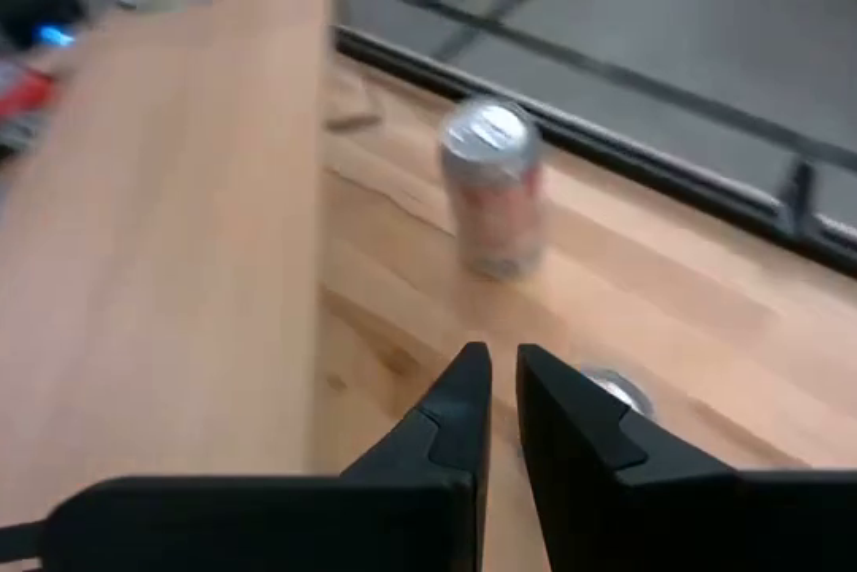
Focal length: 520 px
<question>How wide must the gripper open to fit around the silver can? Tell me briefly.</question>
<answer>From the image, the width of the silver can is estimated at 5.8 cm.</answer>
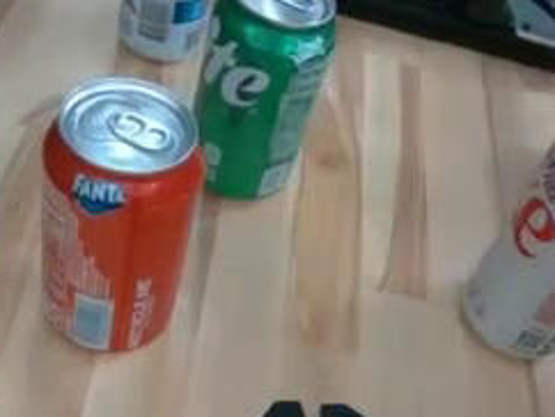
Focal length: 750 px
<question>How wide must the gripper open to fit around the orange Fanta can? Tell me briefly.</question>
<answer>From the image, the width of the orange Fanta can is estimated at 6.1 cm.</answer>
